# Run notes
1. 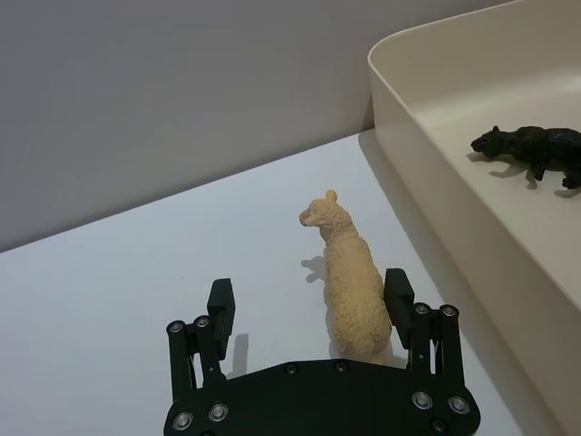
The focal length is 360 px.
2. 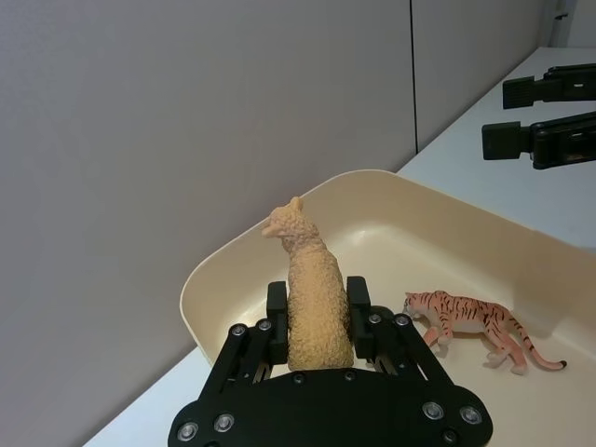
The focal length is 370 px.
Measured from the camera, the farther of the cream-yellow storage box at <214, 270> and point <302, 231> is the cream-yellow storage box at <214, 270>.
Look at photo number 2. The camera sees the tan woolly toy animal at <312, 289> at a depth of 16.6 cm.
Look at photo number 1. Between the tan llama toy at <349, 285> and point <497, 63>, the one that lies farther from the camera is point <497, 63>.
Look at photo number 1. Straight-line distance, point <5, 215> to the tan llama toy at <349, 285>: 28.1 cm.
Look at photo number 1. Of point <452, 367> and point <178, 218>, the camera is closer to point <452, 367>.
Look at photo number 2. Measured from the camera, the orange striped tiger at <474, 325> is 29.7 cm away.
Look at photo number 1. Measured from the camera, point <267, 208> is 28.6 cm away.
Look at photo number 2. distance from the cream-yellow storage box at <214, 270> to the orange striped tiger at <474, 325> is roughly 22.9 cm
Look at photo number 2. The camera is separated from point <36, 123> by 21.2 cm.
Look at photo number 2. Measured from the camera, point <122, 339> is 30.6 cm away.
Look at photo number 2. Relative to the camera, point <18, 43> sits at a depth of 19.5 cm.
